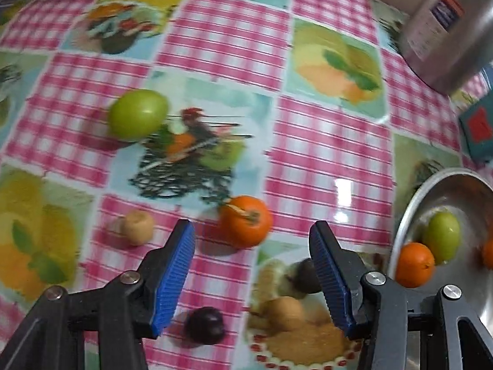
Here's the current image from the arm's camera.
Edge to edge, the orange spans 3.6 centimetres.
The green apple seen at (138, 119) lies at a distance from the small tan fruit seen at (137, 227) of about 7.7 centimetres.
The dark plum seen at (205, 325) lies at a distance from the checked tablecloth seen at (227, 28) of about 27.0 centimetres.
